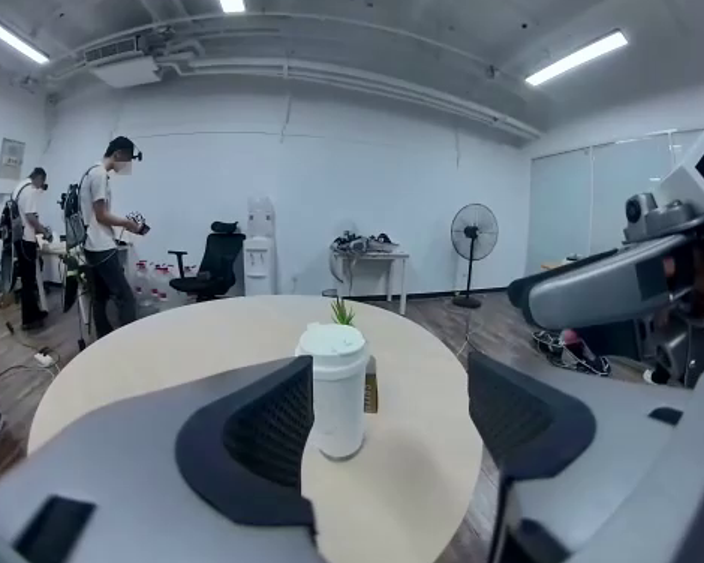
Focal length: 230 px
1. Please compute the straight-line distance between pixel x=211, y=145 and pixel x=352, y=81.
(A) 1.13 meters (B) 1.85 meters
B
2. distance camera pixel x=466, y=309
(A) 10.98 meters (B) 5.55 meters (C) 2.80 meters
C
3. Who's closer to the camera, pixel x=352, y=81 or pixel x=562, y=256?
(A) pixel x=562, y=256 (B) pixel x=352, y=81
B
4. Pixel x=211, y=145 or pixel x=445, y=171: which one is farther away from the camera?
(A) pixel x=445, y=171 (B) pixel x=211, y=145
A
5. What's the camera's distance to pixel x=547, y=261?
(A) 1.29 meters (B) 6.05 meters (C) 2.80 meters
C
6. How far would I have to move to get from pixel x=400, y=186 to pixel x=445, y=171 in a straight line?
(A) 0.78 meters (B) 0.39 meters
A
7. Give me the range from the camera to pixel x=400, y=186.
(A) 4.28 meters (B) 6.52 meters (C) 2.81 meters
C
